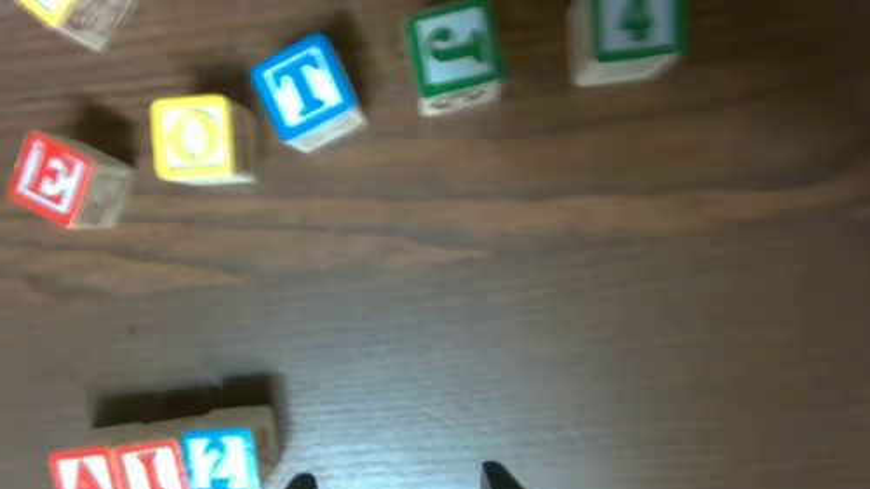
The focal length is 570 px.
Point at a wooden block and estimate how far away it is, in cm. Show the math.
Position in the image: (202, 127)
Edge pixels: (154, 143), (255, 137)
Apparent size = √((255 − 154)² + (143 − 137)²) = 101 px
Real size ≈ 3.9 cm
Depth = focal length × real size / apparent size = 570 × 3.9 / 101 = 22.0 cm
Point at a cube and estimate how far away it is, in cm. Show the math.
Position in the image: (627, 33)
Edge pixels: (569, 43), (684, 43)
Apparent size = 684 − 569 = 115 px
Real size ≈ 4.0 cm
Depth = focal length × real size / apparent size = 570 × 4.0 / 115 = 19.8 cm
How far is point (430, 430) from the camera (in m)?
0.25
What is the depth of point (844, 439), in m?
0.23
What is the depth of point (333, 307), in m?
0.25
